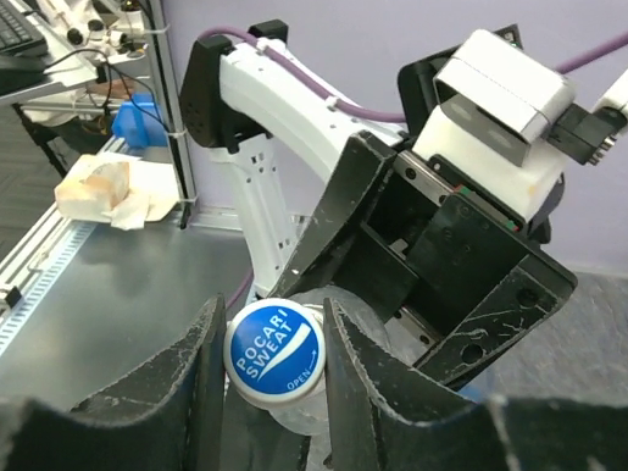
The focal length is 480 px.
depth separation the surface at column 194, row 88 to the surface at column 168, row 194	46.9 cm
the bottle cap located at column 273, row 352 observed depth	11.7 cm
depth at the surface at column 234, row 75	42.5 cm
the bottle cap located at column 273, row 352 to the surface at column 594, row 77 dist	74.1 cm
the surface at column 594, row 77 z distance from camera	69.0 cm
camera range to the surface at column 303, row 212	92.2 cm
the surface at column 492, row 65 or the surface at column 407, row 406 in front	The surface at column 407, row 406
